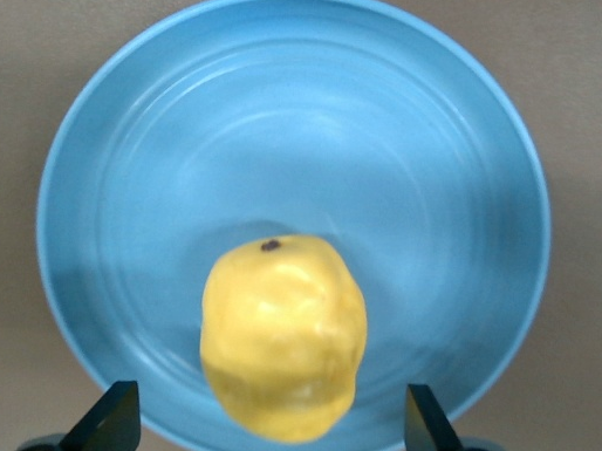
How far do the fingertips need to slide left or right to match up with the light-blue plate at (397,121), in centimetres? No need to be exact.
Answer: right by 5 cm
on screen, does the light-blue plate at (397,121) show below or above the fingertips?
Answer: above
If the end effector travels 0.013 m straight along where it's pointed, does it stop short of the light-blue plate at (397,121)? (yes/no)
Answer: yes
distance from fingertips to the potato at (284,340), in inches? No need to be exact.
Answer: about 1 in
